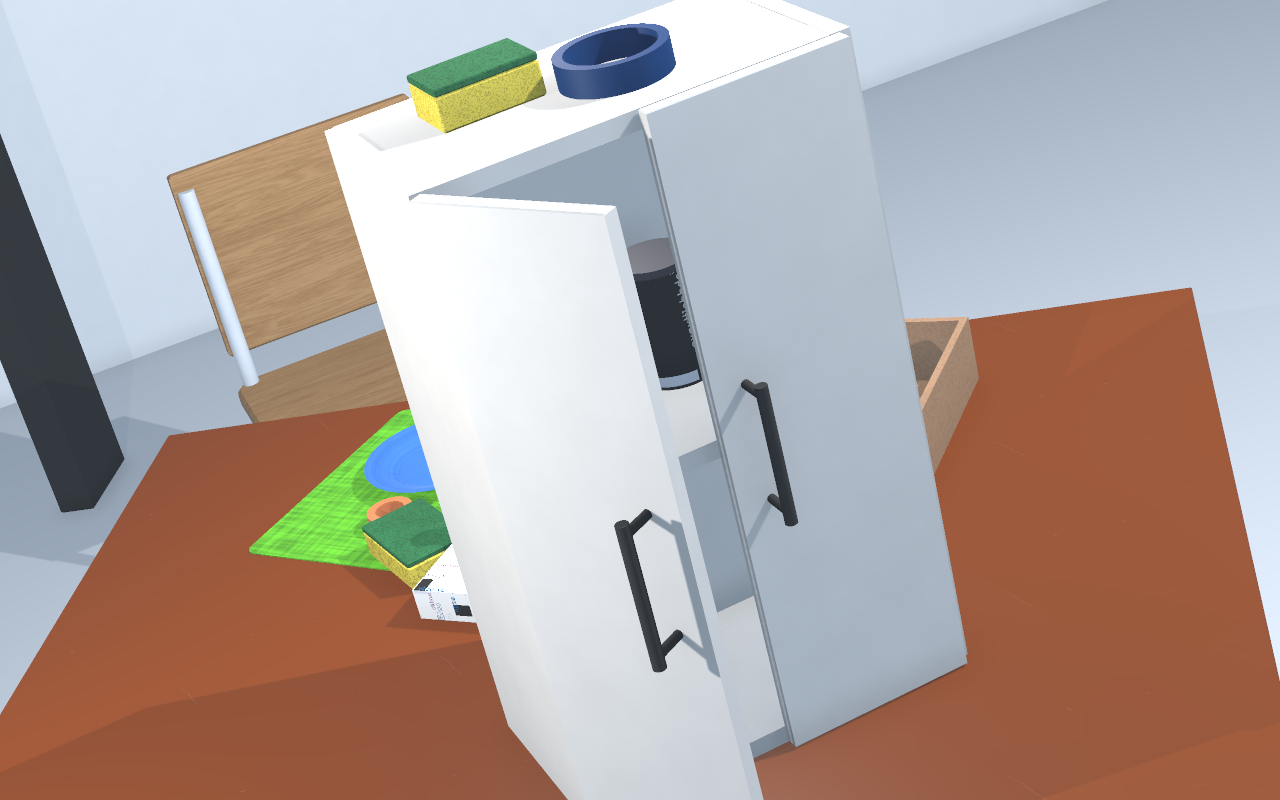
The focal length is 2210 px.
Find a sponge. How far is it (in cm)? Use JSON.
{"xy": [476, 85], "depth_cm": 167.4}
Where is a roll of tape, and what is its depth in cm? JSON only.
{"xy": [615, 76], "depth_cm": 166.0}
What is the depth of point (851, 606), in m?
1.859
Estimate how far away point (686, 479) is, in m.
2.003
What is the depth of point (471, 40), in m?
5.194
